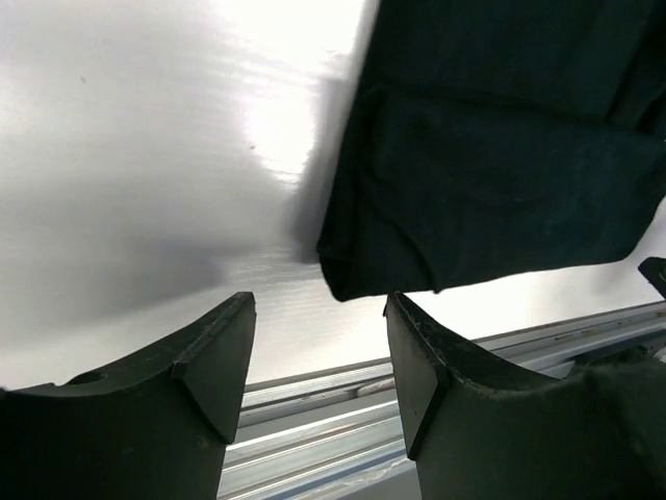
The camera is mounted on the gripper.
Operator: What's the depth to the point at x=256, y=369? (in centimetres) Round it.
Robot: 19 centimetres
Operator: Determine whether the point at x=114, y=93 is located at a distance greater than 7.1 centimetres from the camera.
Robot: Yes
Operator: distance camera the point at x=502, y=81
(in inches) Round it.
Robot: 6 inches
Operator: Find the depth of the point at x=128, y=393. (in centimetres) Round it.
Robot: 6 centimetres
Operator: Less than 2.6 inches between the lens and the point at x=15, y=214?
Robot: No
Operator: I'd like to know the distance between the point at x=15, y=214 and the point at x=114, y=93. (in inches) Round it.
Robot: 2 inches
